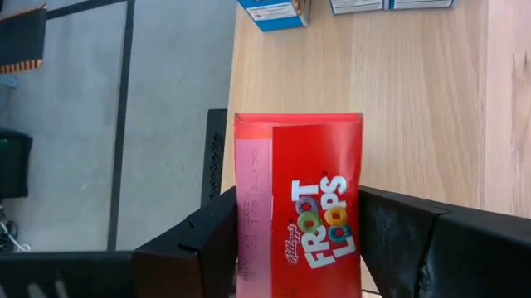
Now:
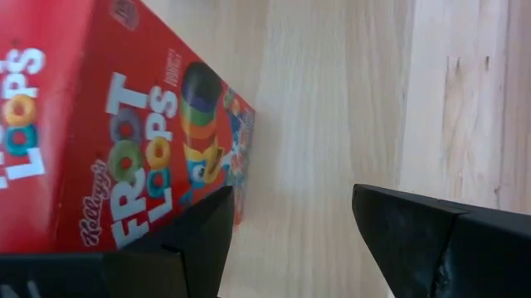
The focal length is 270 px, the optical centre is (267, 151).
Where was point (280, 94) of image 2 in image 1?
[369, 113]
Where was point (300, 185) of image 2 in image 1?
[394, 186]
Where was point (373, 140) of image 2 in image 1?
[456, 146]
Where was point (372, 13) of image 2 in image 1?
[446, 39]
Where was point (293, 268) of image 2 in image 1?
hidden
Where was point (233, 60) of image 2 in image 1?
[325, 88]
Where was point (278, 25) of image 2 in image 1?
[362, 55]
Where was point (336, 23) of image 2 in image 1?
[414, 50]
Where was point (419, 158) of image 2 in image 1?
[489, 153]
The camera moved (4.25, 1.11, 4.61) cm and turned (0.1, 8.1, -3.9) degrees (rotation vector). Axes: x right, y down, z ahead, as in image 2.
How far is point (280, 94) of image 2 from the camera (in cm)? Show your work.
Match in image 1: (369, 113)
Lens distortion: small
Without the rotation = (369, 113) rotated by (-0.1, -8.1, 3.9) degrees = (330, 121)
Shift in x = 330 − 280 = 50 px
Pixels from centre = 330 − 267 = 63 px
Depth = (focal length × move right − pixels from centre × move ahead) / shift = (270 × 4.25 − 63 × 4.61) / 50 = (1147.5 − 290.43) / 50 = 857.07 / 50 = 17.1 cm
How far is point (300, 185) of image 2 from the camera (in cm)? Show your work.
Match in image 1: (394, 186)
Lens distortion: small
Without the rotation = (394, 186) rotated by (-0.1, -8.1, 3.9) degrees = (348, 191)
Shift in x = 348 − 300 = 48 px
Pixels from centre = 348 − 267 = 81 px
Depth = (focal length × move right − pixels from centre × move ahead) / shift = (270 × 4.25 − 81 × 4.61) / 48 = (1147.5 − 373.41) / 48 = 774.09 / 48 = 16.1 cm
